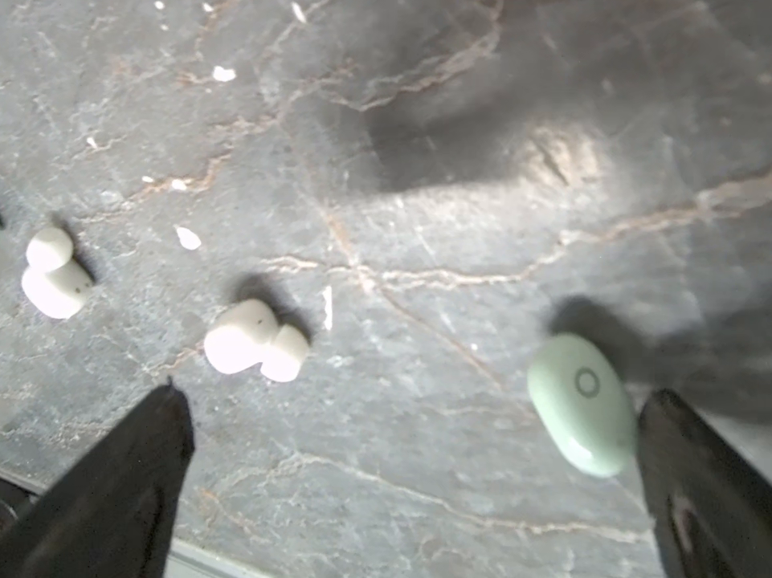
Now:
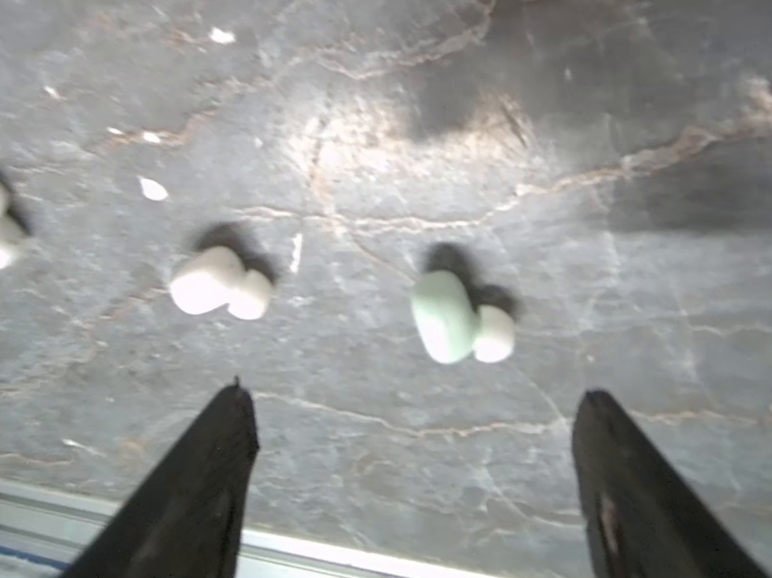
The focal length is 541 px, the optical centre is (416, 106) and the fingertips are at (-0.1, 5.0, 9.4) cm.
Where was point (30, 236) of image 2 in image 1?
[97, 283]
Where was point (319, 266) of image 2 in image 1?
[352, 323]
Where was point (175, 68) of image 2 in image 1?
[188, 111]
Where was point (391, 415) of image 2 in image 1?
[452, 498]
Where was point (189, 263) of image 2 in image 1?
[224, 315]
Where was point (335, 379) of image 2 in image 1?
[387, 450]
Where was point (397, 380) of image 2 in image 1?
[453, 459]
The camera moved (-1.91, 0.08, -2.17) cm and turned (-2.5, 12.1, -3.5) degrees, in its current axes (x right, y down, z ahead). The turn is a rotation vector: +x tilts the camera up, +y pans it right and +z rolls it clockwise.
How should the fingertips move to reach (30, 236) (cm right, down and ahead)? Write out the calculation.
Same point in image 1: (97, 283)
Lens distortion: small
With the camera's turn undone = (97, 283) rotated by (2.5, -12.1, 3.5) degrees = (-88, 258)
Disparity in x = -88 - 30 = -118 px
Pixels from centre = -88 - 416 = -504 px
Depth = (focal length * move right - pixels from centre * move ahead) / disparity = (541 * (-1.91) - (-504) * (-2.17)) / (-118) = (-1033.31 - 1093.68) / (-118) = -2126.99 / (-118) = 18.0 cm
Right of the camera ≈ -12.8 cm
Down from the camera ≈ 4.0 cm
Offset = (right, down, depth) - fingertips = (-12.8, 4.0, 18.0) - (-0.1, 5.0, 9.4) = (-12.7, -1.0, 8.6) cm
Would the fingertips close on that exact spot? no
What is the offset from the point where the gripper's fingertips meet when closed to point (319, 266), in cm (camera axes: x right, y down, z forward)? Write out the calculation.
Same point in image 1: (352, 323)
Lens distortion: small
With the camera's turn undone = (352, 323) rotated by (2.5, -12.1, 3.5) degrees = (220, 298)
Disparity in x = 220 - 319 = -99 px
Pixels from centre = 220 - 416 = -196 px
Depth = (focal length * move right - pixels from centre * move ahead) / disparity = (541 * (-1.91) - (-196) * (-2.17)) / (-99) = (-1033.31 - 425.32) / (-99) = -1458.63 / (-99) = 14.7 cm
Right of the camera ≈ -2.6 cm
Down from the camera ≈ 4.1 cm
Offset = (right, down, depth) - fingertips = (-2.6, 4.1, 14.7) - (-0.1, 5.0, 9.4) = (-2.5, -0.9, 5.3) cm
Would the fingertips close on that exact spot? no
